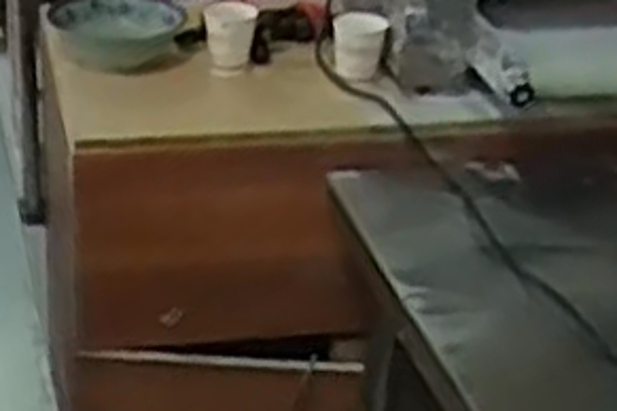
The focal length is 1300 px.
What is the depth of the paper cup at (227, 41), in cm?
187.3
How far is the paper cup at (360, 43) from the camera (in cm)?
182.2
